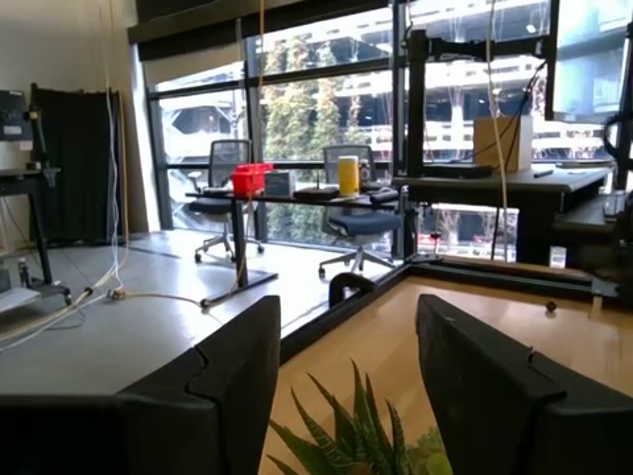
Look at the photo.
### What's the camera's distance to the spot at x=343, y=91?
3.35 m

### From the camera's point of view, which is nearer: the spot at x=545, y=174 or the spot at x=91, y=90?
the spot at x=545, y=174

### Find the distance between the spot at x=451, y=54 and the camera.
1.22 m

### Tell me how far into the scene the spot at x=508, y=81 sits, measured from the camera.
2.69 m

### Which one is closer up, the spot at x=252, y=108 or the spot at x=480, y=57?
the spot at x=480, y=57

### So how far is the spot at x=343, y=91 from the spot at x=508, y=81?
1.21 m

